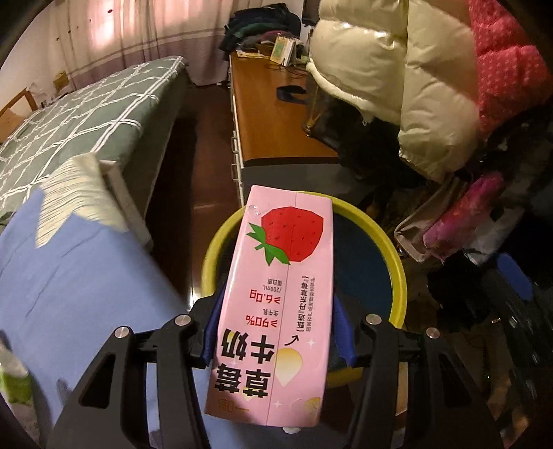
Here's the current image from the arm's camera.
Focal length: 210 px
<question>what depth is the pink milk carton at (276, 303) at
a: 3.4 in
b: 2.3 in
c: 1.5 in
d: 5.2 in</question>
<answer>a</answer>
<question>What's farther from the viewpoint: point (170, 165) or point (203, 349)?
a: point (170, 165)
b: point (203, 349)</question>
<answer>a</answer>
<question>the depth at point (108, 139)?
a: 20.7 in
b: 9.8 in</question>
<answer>a</answer>
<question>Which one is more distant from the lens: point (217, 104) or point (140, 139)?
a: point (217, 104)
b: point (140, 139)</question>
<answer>a</answer>
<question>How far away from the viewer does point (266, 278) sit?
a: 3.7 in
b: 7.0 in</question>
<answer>a</answer>
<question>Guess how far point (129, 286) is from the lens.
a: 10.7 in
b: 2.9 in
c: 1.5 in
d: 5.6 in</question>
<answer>d</answer>
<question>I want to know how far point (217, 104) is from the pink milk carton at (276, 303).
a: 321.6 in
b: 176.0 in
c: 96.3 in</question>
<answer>c</answer>
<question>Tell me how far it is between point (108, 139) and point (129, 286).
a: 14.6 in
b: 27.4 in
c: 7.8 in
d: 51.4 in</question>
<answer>b</answer>
